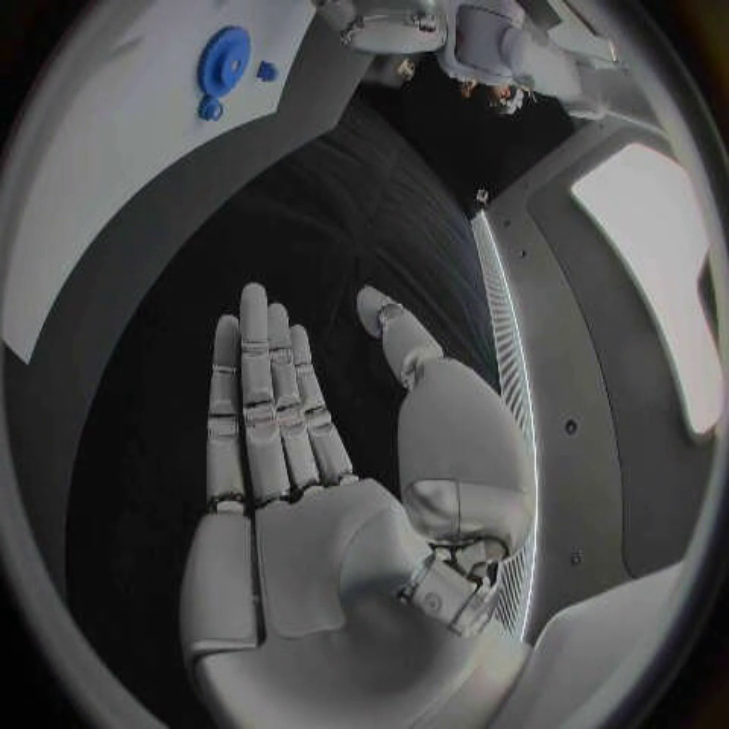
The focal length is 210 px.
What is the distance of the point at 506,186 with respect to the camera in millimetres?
2206

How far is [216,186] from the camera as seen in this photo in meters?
0.214

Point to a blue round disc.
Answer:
(225,63)
